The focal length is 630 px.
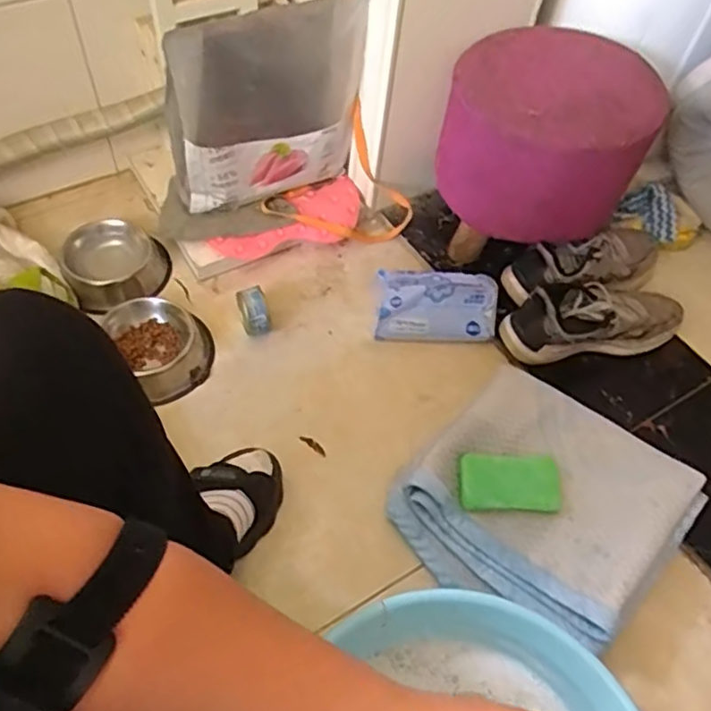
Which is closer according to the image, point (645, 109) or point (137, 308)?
point (645, 109)

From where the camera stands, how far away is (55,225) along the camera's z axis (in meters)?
1.095

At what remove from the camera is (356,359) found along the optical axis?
91.8 cm

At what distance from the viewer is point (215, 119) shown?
904 millimetres

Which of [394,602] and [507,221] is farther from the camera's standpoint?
[507,221]

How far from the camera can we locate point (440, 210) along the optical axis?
1.130 m

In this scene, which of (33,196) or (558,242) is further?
(33,196)

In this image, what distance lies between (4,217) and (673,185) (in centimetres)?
114.4

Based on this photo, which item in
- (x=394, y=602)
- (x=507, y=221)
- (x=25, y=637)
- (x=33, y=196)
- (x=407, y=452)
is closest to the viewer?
(x=25, y=637)

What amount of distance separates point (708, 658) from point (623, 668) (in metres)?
0.101

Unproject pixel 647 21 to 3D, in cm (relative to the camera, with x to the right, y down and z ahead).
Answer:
(44.3, -50.5, 98.9)

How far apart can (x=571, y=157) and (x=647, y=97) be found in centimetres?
14.0

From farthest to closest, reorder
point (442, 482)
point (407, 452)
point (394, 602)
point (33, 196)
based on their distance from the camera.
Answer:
point (33, 196) > point (407, 452) > point (442, 482) > point (394, 602)

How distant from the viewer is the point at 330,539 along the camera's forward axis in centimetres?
77.6

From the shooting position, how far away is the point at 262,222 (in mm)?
1029

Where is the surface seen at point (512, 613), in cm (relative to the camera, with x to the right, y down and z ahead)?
(14.7, 24.2, 59.4)

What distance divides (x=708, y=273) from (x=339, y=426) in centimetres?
68.0

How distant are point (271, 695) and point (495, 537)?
0.511m

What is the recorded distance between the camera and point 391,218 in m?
1.116

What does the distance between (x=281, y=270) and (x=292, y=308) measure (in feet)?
0.248

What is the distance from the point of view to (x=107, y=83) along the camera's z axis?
3.500 ft

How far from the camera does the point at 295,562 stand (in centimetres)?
75.3

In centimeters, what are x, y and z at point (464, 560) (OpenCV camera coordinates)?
(12.7, 23.9, 74.0)
